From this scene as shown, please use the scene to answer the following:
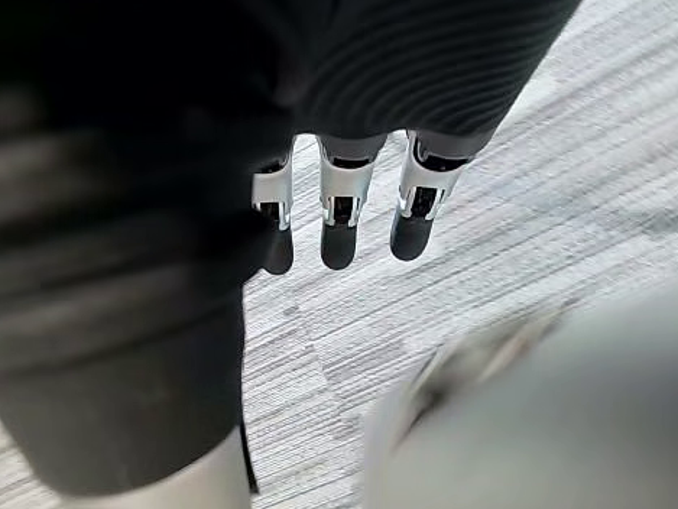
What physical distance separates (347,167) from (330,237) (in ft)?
0.150

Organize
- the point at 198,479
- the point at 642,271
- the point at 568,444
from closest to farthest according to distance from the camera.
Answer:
1. the point at 198,479
2. the point at 568,444
3. the point at 642,271

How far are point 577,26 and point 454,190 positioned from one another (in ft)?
0.778

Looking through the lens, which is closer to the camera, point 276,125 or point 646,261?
point 276,125

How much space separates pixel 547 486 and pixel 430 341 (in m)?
0.317

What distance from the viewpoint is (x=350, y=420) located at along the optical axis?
20.34 inches

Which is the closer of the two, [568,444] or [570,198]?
[568,444]

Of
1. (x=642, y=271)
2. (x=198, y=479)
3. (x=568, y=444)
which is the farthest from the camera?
(x=642, y=271)

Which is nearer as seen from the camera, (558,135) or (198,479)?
(198,479)

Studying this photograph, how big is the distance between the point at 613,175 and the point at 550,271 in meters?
0.124

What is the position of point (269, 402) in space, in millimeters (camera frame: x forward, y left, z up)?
(552, 90, -194)

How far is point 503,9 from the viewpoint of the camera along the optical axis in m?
0.074

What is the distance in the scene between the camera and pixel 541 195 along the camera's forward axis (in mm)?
526

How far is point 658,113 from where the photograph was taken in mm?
518

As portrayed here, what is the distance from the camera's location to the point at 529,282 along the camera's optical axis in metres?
0.503

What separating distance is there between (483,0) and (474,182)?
503mm

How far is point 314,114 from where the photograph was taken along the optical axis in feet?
0.304

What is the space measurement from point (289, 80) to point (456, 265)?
49.3cm

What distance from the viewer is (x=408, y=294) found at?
53.9cm

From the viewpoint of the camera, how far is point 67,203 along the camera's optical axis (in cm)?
4.3

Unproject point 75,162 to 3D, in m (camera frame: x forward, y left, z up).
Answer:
(0.042, 0.026, 0.009)

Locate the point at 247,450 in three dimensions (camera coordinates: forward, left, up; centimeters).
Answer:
(7.2, 1.6, -3.4)

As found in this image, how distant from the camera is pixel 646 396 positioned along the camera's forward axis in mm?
214
